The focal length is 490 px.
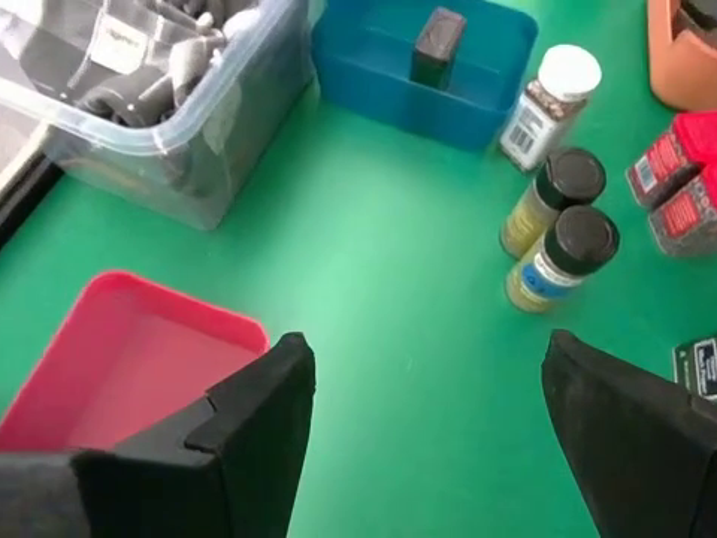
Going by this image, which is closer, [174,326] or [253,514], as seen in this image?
[253,514]

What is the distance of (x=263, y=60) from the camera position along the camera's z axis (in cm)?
35.9

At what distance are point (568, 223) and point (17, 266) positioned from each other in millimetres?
418

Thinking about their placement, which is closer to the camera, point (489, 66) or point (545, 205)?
point (545, 205)

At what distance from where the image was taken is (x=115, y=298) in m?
0.342

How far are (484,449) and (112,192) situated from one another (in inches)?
14.37

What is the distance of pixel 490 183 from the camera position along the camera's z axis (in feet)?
1.463

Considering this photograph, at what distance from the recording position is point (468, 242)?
0.421 meters

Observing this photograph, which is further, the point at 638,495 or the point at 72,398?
the point at 72,398

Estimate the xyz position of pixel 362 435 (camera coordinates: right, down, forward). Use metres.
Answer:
(0.003, 0.124, 0.358)

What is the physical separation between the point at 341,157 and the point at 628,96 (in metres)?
0.313

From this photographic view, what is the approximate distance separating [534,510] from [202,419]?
0.349 m

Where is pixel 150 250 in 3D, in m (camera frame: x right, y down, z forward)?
(-0.171, -0.015, 0.406)

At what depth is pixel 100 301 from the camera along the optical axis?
0.331 m

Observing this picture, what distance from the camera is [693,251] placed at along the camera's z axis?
417 millimetres

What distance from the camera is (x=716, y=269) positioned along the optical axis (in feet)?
1.381

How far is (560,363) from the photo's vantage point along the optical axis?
93 millimetres

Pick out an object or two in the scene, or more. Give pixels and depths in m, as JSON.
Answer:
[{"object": "dark box", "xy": [439, 42], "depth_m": 0.394}]
